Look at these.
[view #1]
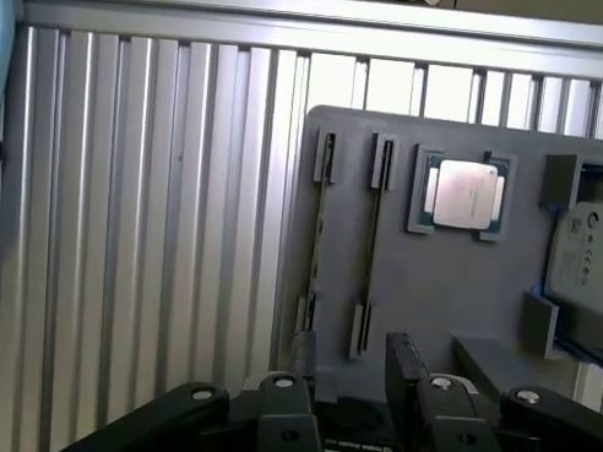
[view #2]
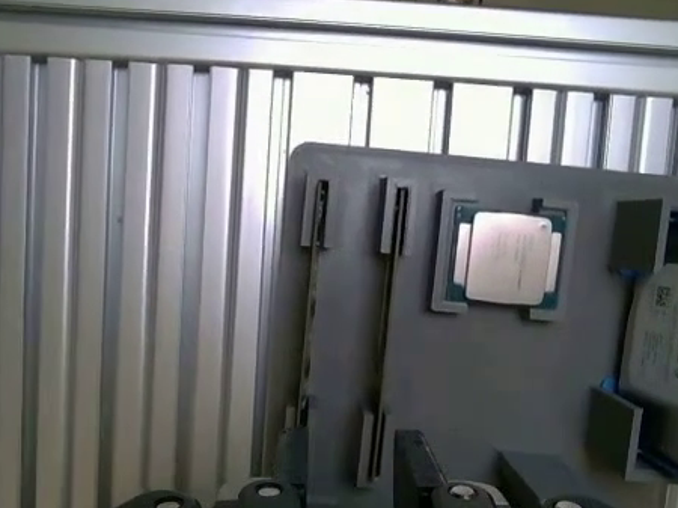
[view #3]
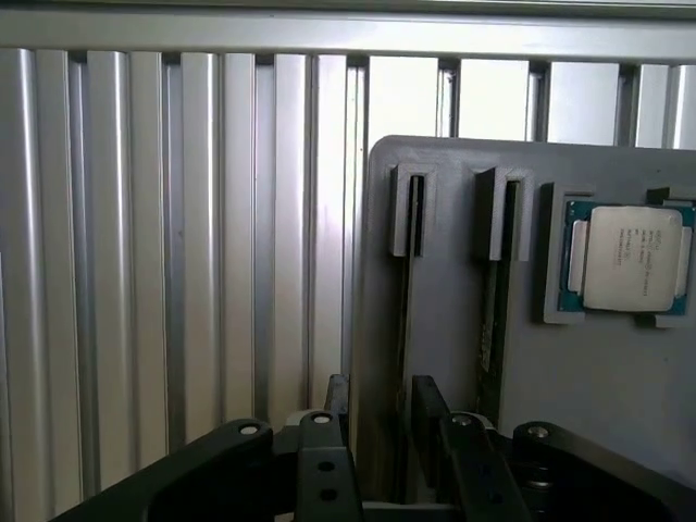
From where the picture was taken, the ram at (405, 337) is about 0.18 metres away.
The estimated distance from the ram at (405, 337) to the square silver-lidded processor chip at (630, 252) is 0.10 metres.
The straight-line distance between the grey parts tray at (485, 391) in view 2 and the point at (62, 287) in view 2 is 0.22 metres.
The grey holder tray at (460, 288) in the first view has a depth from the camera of 0.33 metres.
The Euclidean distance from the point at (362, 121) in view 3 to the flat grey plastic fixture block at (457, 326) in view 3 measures 0.10 metres.
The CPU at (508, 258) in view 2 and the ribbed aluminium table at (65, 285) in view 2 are 0.22 metres apart.
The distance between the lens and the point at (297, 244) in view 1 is 0.33 metres.
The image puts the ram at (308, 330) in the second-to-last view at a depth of 0.29 metres.
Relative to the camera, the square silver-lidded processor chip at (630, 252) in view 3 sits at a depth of 0.17 metres.
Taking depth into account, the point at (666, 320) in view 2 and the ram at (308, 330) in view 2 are 0.16 metres apart.
